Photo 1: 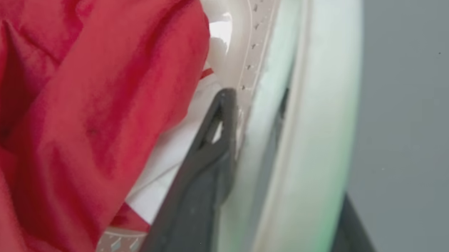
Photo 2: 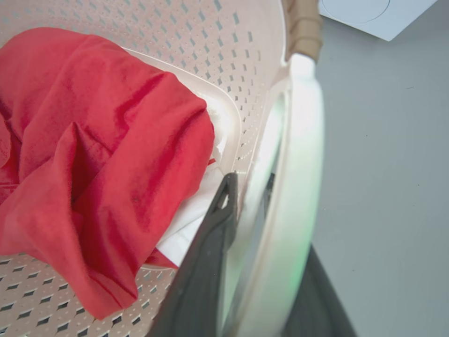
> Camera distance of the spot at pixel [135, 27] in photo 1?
182 mm
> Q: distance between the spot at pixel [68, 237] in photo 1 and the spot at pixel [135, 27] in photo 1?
105 mm
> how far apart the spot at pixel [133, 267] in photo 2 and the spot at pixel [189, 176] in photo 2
77 mm
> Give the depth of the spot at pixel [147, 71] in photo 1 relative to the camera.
192 mm
